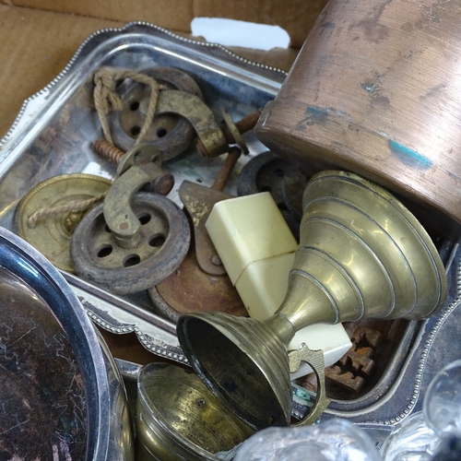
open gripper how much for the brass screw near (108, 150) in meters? Around 0.011 metres
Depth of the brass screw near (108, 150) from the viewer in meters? Around 0.545 metres
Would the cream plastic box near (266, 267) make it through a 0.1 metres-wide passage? Yep
